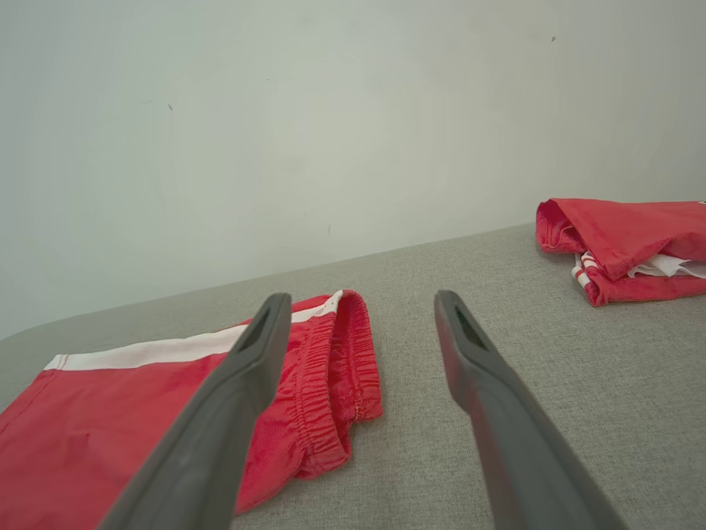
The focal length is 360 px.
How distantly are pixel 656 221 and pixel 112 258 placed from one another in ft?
2.73

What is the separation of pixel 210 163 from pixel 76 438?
476 mm

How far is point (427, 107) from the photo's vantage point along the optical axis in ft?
1.83

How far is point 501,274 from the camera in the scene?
1.115ft

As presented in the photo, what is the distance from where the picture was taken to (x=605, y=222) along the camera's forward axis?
0.31m

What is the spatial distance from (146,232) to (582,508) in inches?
30.25

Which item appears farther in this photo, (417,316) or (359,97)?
(359,97)

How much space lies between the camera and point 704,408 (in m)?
0.17

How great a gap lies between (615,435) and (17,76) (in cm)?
90.2

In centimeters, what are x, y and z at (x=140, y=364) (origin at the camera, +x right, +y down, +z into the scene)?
(-19.0, 8.9, 32.5)

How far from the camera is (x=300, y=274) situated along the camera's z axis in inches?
18.62

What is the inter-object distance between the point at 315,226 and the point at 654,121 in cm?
56.0

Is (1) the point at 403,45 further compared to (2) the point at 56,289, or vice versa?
(2) the point at 56,289

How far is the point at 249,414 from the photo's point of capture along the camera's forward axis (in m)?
0.08

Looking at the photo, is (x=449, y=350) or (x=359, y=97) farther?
(x=359, y=97)

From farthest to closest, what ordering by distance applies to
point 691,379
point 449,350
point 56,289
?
point 56,289 > point 691,379 > point 449,350

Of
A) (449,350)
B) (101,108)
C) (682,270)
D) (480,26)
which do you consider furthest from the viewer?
(101,108)

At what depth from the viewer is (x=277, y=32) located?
546mm

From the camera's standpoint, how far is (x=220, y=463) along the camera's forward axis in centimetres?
6.3

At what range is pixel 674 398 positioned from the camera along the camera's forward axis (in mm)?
185

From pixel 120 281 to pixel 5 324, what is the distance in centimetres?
33.5

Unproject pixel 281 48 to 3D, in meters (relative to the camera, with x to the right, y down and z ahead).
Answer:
(-0.104, -0.315, 0.554)

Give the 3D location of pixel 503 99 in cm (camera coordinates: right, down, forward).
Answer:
(22.5, -24.7, 54.2)
